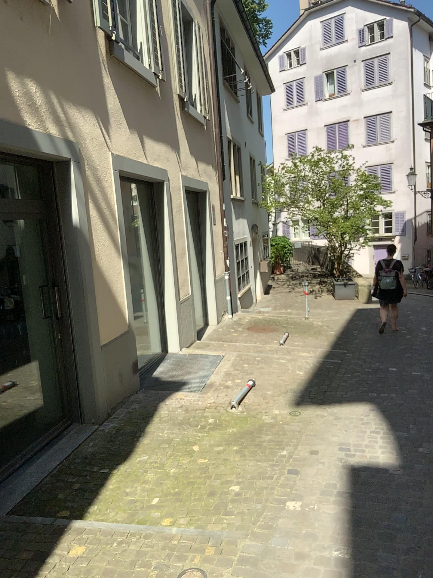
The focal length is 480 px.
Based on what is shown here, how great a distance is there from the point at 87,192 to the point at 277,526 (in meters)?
3.31

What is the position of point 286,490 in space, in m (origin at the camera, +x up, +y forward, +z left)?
(-1.31, 3.12, -0.45)

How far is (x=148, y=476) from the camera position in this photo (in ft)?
11.6

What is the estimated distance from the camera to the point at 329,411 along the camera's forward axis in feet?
15.0

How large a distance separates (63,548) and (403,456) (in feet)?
7.83

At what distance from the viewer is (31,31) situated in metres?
3.80

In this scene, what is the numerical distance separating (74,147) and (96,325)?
5.44 ft

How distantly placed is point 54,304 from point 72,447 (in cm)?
129

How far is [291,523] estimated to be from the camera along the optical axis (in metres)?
2.72

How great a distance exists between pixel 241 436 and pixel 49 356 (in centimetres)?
197

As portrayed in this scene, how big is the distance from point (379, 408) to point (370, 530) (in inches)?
82.5

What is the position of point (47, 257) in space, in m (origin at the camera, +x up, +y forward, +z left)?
(0.28, 4.45, 1.57)

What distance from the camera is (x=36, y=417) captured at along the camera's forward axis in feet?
14.5

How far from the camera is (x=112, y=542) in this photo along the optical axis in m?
2.66

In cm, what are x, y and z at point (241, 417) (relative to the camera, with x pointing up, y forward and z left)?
(-123, 456, -23)

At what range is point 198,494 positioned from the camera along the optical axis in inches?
125

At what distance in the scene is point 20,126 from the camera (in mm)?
3596

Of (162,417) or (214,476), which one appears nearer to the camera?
(214,476)

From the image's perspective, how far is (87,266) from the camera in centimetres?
449
